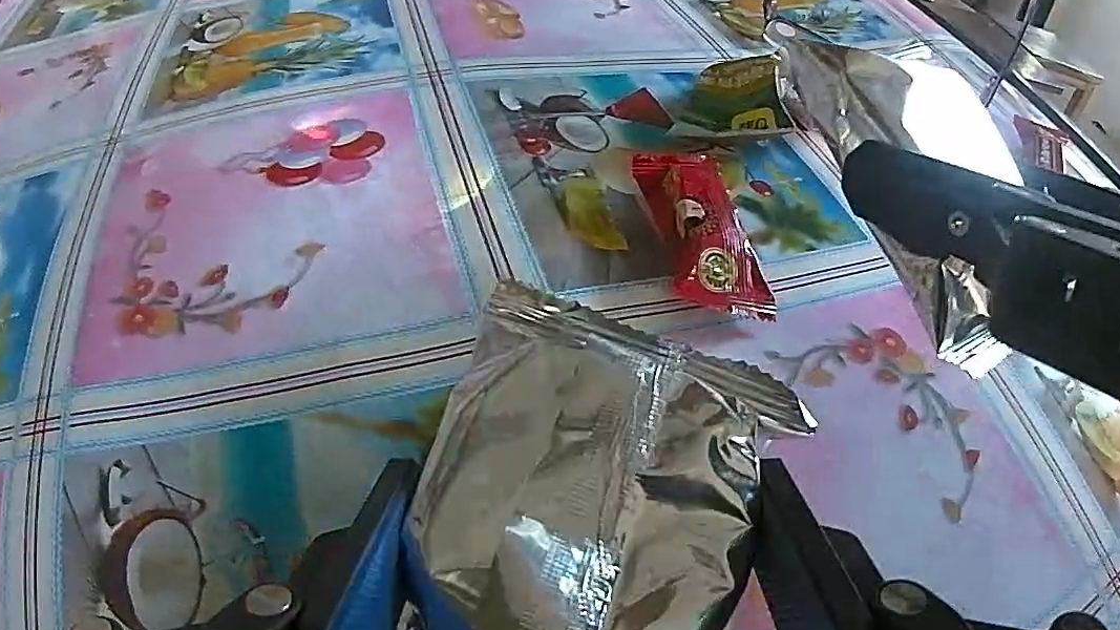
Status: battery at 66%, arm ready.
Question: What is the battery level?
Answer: 66%

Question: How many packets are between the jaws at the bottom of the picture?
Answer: One

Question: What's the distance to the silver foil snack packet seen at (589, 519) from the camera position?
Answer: 0.10 metres

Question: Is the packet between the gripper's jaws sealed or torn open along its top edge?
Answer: Sealed

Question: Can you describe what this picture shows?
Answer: A gripper is at a silver foil packet on a table with a colourful patterned cover, with other wrapped items lying nearby.

